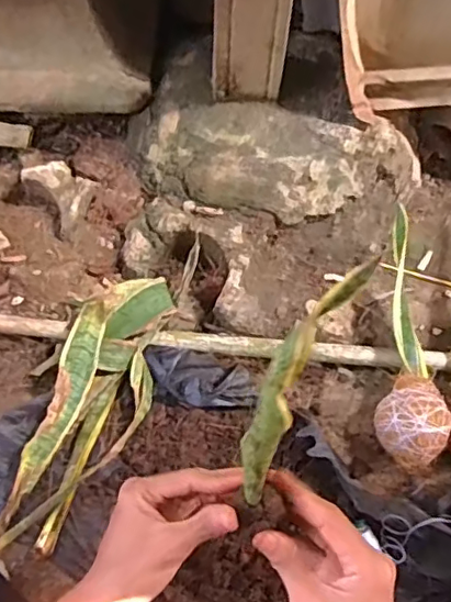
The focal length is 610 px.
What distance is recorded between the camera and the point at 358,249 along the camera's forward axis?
2.564 feet

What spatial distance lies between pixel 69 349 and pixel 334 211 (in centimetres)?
35.2

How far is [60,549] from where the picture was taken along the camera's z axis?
0.62 m

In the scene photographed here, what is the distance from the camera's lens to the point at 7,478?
2.128 ft

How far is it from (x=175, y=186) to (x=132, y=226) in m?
0.07

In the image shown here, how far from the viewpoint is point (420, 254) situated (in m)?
0.82

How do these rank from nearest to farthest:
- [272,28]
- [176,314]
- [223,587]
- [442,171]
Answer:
[223,587], [272,28], [176,314], [442,171]

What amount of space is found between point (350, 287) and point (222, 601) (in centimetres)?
44.0

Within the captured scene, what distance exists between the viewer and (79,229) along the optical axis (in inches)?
29.28

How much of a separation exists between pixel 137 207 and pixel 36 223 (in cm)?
13.0

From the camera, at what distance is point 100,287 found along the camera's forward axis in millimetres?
725

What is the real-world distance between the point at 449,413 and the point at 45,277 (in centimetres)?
48.0

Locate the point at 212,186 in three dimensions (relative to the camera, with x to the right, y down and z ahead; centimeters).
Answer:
(-1.6, -13.5, 73.4)

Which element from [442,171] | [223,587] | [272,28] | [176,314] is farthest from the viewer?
[442,171]

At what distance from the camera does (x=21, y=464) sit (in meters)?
0.64

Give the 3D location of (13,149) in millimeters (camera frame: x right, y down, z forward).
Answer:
(-271, -192, 791)

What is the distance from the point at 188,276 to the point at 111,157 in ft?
0.64

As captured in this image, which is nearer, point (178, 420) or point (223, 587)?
point (223, 587)

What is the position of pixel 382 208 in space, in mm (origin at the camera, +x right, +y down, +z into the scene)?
(197, -115, 783)

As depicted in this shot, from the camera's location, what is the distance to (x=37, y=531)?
2.044ft

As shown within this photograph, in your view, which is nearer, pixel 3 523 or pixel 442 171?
pixel 3 523

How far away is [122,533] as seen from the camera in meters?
0.40

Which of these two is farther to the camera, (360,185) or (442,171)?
(442,171)
